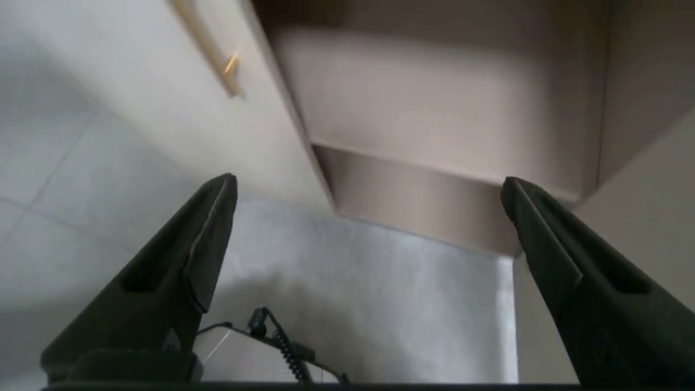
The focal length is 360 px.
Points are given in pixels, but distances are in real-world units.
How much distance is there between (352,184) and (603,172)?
495 mm

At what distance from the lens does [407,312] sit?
0.832 metres

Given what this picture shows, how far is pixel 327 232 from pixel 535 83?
58.9 cm

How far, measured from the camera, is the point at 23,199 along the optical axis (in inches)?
24.14

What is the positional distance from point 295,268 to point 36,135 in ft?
1.889

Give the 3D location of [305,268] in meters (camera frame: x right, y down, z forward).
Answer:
(-0.103, 0.190, 0.900)

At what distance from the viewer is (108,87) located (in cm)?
56.2

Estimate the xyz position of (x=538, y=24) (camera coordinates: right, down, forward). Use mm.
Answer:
(274, -242, 506)

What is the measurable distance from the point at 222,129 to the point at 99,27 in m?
0.201

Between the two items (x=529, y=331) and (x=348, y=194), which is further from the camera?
(x=348, y=194)

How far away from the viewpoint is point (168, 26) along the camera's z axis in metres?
0.365

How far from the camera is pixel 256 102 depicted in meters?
0.449

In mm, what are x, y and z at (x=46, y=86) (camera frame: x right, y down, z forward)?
(-479, -171, 565)

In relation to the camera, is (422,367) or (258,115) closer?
(258,115)

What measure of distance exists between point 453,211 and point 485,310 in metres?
0.246

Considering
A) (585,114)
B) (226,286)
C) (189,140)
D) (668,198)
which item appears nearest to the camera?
(668,198)

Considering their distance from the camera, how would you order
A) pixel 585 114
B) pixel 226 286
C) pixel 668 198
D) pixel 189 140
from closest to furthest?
pixel 668 198 → pixel 585 114 → pixel 189 140 → pixel 226 286

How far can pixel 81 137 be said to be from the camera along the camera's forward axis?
2.139 ft

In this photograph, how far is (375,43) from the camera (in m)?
0.545

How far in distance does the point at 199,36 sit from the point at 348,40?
27.3cm

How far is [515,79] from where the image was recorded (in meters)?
0.495

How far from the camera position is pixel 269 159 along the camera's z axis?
2.024 ft

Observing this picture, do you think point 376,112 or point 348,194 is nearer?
point 376,112
